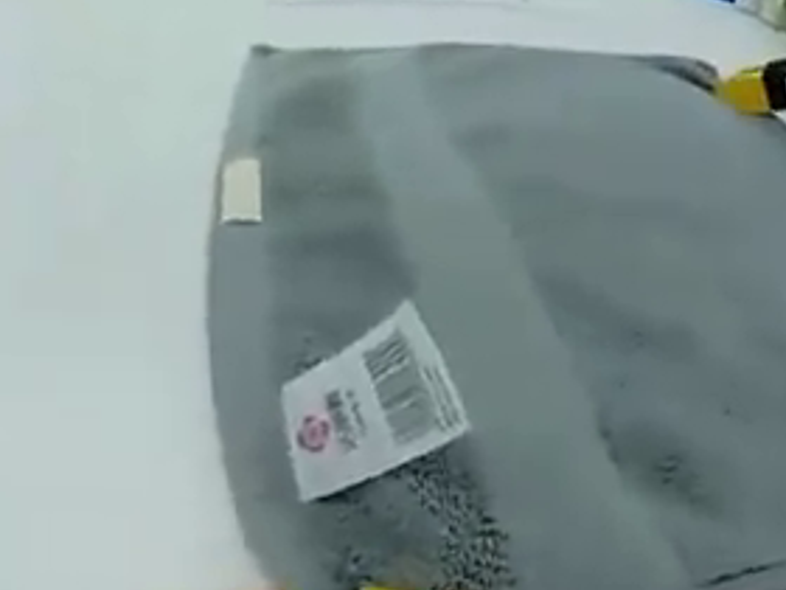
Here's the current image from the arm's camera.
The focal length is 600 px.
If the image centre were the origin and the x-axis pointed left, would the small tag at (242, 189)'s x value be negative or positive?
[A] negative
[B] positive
[B]
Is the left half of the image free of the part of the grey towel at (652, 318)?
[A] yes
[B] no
[A]
